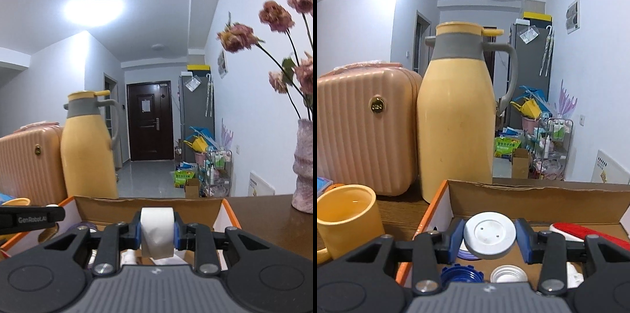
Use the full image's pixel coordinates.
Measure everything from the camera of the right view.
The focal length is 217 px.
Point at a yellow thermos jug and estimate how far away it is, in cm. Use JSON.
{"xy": [457, 116], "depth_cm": 32.2}
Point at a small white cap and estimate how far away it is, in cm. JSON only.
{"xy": [509, 274], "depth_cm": 21.9}
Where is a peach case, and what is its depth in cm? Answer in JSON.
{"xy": [347, 128], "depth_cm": 31.2}
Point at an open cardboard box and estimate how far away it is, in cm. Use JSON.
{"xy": [538, 193], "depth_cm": 32.6}
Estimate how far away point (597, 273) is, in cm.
6.1
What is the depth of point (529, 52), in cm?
254.2
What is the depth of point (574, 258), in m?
0.094
